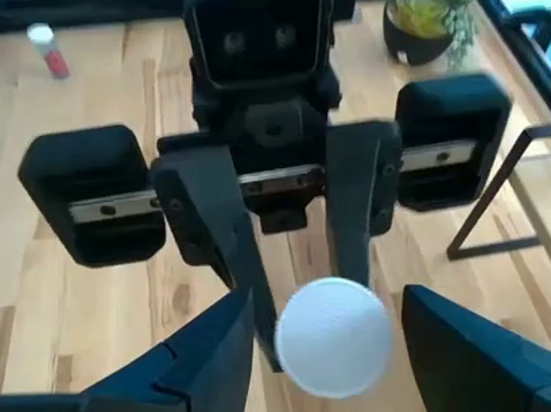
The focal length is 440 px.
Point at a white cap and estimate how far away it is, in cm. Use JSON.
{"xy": [332, 339], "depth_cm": 10.2}
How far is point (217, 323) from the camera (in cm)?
8.2
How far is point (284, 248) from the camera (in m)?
0.450
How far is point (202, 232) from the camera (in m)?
0.157
